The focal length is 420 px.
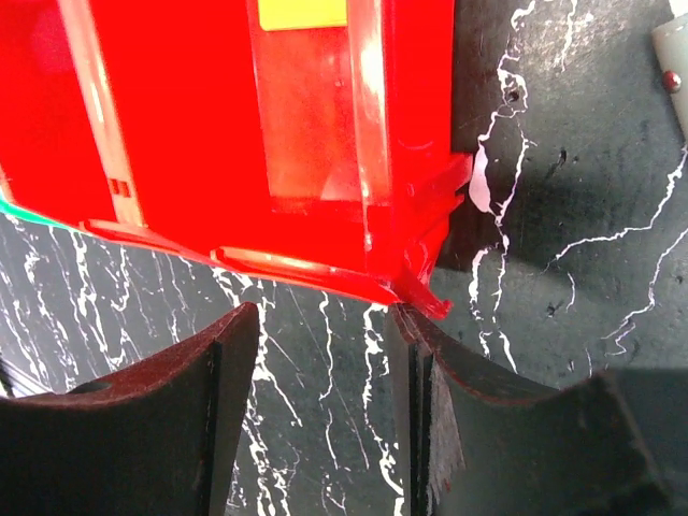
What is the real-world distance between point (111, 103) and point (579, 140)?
0.17m

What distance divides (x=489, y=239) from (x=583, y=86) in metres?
0.07

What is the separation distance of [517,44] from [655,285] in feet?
0.33

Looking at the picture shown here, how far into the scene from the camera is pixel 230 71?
7.54 inches

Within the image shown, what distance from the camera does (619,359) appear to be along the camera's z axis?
0.17 meters

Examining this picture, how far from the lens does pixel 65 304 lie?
0.46 metres

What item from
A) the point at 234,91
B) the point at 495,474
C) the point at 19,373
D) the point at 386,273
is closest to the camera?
the point at 495,474

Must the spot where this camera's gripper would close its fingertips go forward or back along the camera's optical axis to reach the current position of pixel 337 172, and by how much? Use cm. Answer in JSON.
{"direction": "forward", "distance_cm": 4.9}

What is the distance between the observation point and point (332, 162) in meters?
0.20

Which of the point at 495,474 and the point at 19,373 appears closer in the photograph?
the point at 495,474

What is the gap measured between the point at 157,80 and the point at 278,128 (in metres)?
0.06

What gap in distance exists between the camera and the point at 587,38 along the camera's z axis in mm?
135

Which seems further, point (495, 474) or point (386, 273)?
point (386, 273)

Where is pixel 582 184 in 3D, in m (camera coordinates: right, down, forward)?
(0.086, -0.028, 0.152)

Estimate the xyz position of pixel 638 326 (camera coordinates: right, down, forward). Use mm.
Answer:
(111, 24, 159)

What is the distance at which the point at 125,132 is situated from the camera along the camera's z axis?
156 millimetres

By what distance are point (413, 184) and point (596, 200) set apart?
2.83 inches

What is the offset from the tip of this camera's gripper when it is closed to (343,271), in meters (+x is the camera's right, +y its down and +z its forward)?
(0.008, -0.014, -0.008)

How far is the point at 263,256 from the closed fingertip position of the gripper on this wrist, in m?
0.03

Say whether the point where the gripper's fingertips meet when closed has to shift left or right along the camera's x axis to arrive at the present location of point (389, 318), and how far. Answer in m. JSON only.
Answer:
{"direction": "right", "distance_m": 0.023}

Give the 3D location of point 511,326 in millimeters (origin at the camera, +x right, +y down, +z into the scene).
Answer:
(74, 28, 187)

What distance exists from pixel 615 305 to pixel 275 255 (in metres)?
0.13

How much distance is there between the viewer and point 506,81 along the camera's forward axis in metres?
0.15

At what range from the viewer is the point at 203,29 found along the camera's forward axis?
177mm

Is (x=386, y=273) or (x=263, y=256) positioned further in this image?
(x=263, y=256)

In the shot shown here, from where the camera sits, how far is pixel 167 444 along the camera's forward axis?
6.4 cm

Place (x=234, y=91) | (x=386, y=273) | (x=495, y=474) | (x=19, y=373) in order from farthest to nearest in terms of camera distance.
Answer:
(x=19, y=373), (x=234, y=91), (x=386, y=273), (x=495, y=474)
